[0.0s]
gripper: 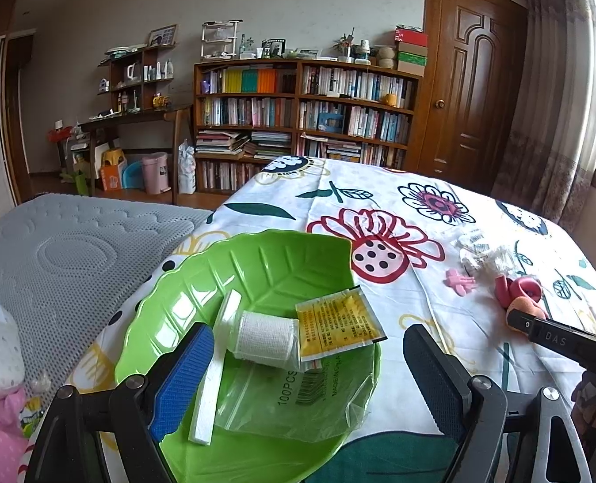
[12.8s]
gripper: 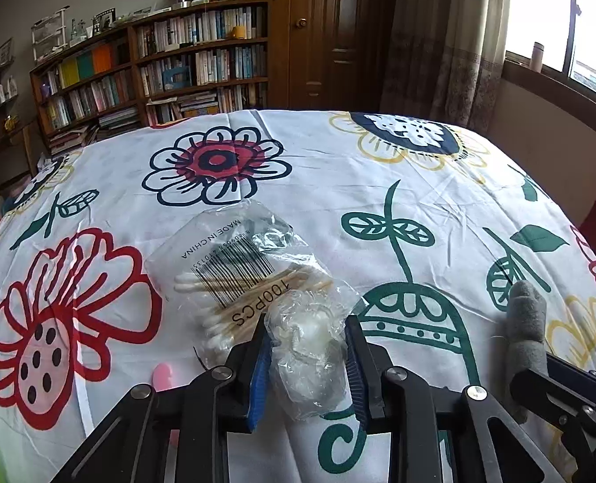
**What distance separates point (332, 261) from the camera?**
Approximately 16.9 centimetres

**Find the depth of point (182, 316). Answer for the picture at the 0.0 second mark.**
Approximately 20.4 centimetres

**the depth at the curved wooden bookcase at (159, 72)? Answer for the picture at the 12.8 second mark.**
Approximately 123.1 centimetres

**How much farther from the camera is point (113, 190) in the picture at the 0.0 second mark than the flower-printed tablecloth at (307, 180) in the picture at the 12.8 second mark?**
195.9 centimetres

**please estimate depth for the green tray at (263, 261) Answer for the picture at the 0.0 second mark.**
Approximately 27.0 centimetres

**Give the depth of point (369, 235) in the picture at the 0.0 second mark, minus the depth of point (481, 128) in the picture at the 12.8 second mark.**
-72.7 centimetres

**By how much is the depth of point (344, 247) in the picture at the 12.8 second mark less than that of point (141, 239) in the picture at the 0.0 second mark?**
69.0 centimetres

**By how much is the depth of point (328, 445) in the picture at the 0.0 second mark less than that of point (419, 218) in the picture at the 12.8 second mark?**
8.8 centimetres

